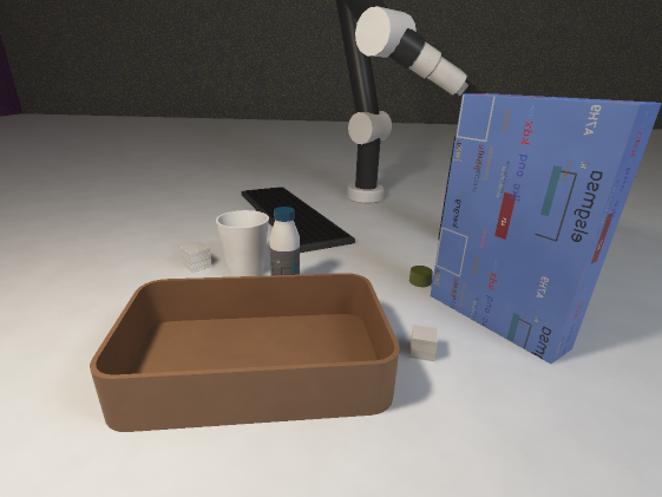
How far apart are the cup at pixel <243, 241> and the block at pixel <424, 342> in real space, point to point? 0.317 m
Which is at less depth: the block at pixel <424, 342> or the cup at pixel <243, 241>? the block
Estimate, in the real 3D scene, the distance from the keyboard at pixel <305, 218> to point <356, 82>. 0.391 m
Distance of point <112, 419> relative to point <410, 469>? 0.286 m
